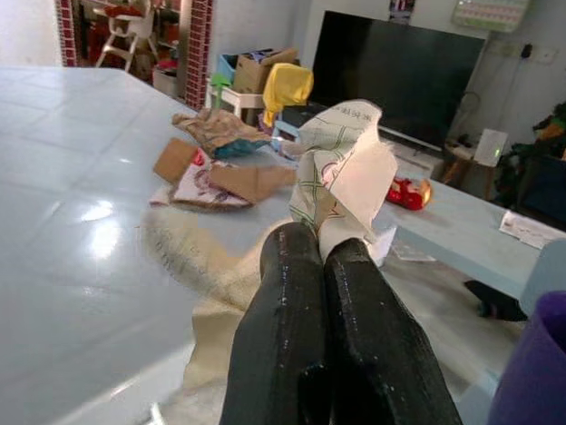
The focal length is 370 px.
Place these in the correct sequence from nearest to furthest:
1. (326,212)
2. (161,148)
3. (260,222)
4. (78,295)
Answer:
(326,212) < (78,295) < (260,222) < (161,148)

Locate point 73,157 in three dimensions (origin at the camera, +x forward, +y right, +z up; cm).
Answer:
(45.7, -25.7, 6.8)

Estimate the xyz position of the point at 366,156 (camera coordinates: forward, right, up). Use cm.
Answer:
(10.7, 2.4, 1.6)

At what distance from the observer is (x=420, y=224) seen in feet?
3.527

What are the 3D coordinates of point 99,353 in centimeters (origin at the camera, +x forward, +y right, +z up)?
(22.9, -11.3, -8.7)

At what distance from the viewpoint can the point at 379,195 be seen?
0.353ft

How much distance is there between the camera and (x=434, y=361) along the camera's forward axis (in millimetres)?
62

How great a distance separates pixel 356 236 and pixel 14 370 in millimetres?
223

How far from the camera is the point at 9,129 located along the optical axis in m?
0.502

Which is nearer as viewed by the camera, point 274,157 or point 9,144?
point 9,144

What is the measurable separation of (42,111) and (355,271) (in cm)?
66.7

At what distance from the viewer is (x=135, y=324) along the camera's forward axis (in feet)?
0.828

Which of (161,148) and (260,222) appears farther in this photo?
(161,148)

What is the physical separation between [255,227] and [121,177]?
17.3cm

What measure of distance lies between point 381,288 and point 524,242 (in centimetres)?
127.6

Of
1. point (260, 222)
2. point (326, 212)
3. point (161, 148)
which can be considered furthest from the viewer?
point (161, 148)

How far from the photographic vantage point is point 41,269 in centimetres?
28.3

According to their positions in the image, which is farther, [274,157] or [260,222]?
[274,157]

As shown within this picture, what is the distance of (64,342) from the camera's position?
23.2 cm

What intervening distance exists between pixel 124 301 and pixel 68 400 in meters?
0.076

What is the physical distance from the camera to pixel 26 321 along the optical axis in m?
0.241

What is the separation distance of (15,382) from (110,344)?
4.9 centimetres

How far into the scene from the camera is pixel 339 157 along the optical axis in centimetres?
10.5
